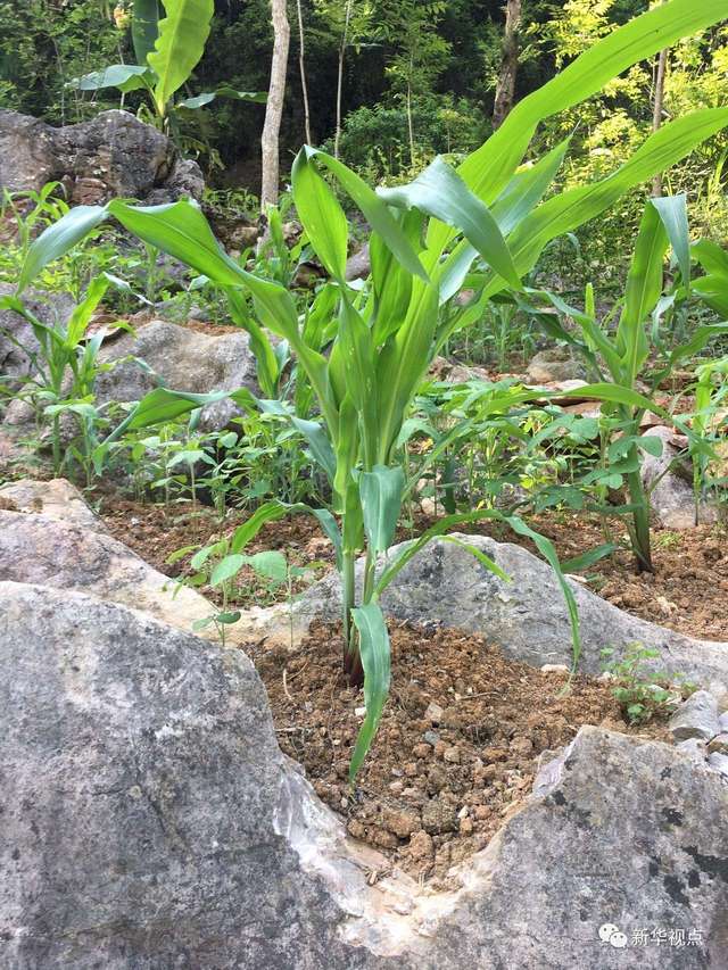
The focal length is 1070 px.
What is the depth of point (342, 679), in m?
1.527
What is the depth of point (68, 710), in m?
1.331
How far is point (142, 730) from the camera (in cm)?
133.5
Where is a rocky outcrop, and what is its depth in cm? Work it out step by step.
Location: (673, 483)
Endpoints: (654, 427), (688, 528)
Size in pixels = √((688 − 654)² + (528 − 427)²) = 107 px
Physical size ≈ 25.3 cm
Depth = focal length × physical size ÷ size in pixels = 1070 × 25.3 ÷ 107 = 253.0 cm
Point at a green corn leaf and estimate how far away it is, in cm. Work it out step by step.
Location: (372, 676)
Endpoints: (352, 782), (374, 603)
Size in pixels = √((374 − 352)² + (782 − 603)²) = 180 px
Physical size ≈ 22.4 cm
Depth = focal length × physical size ÷ size in pixels = 1070 × 22.4 ÷ 180 = 133.2 cm
